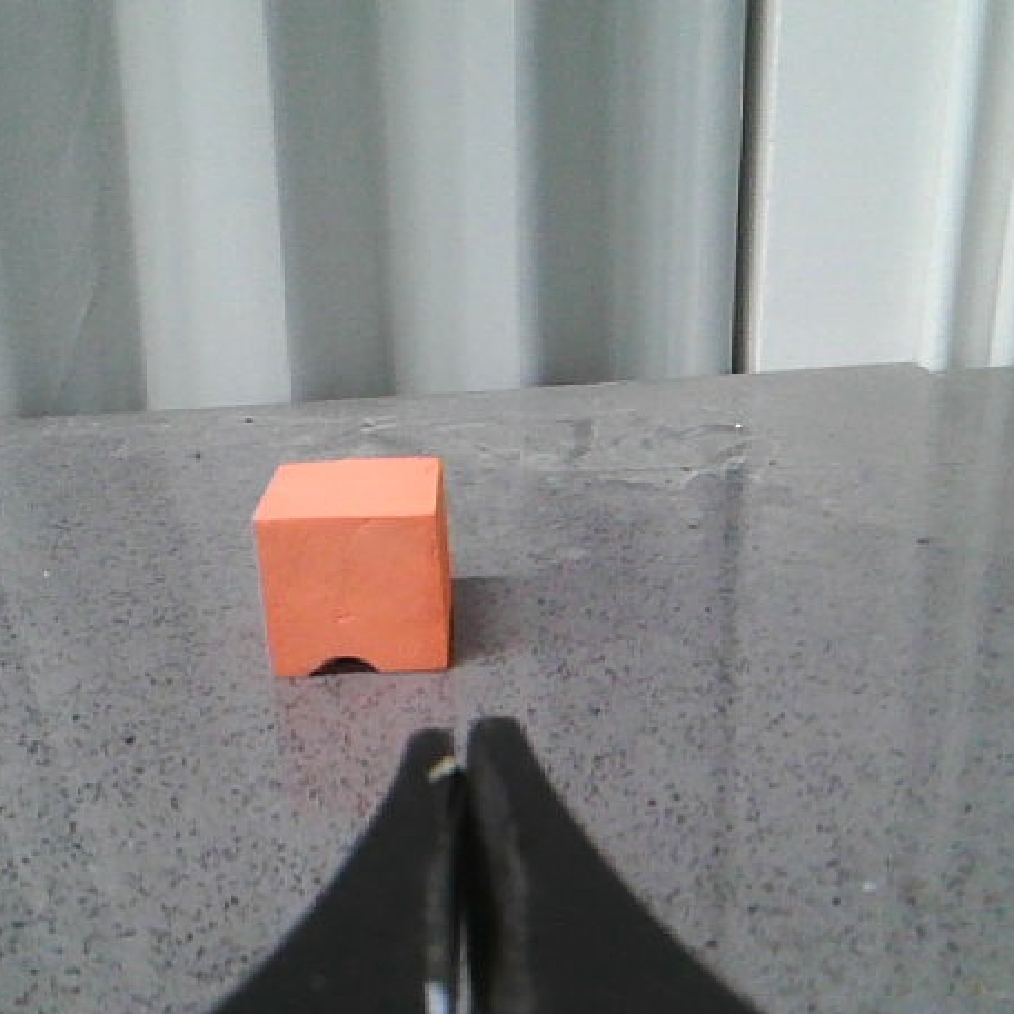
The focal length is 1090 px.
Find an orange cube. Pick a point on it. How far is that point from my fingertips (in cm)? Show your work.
Where the fingertips would meet: at (487, 808), depth ≈ 11.7 cm
Orange cube: at (350, 532), depth ≈ 36.3 cm
Ahead = object depth − fingertip depth = 36.3 − 11.7 = 24.6 cm
Right of the fingertips ≈ -3.9 cm
Down from the fingertips ≈ -2.4 cm
Distance = √(ahead² + right² + down²) = √(24.6² + (-3.9)² + (-2.4)²) = 25.0 cm
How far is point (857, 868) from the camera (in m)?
0.278
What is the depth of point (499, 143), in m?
0.684
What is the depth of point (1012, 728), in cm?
33.4
